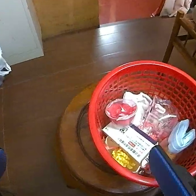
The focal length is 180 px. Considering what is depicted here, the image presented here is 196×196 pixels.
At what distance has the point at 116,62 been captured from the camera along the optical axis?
3.685ft

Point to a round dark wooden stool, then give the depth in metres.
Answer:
[75,158], 0.385 metres

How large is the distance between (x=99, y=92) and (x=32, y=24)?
875mm

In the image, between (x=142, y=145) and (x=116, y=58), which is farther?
(x=116, y=58)

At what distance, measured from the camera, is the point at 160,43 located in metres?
1.264

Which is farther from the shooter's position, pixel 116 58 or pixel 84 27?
pixel 84 27

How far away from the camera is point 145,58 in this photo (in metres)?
1.151

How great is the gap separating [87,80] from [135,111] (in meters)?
0.747

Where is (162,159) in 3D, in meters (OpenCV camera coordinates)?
(0.038, 0.035, 0.092)

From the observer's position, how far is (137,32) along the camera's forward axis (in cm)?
135.7

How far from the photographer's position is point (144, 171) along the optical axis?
273 mm

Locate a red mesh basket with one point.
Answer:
(157, 76)

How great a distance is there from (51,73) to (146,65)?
2.772ft

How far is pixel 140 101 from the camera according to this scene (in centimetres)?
32.6

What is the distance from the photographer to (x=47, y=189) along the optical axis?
2.253ft

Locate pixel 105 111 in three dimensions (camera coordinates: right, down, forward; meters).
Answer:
(0.013, 0.023, 0.311)

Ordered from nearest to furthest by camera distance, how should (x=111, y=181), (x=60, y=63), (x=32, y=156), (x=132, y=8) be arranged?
1. (x=111, y=181)
2. (x=32, y=156)
3. (x=60, y=63)
4. (x=132, y=8)

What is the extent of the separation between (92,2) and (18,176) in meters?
1.356

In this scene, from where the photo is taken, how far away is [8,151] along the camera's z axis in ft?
2.528
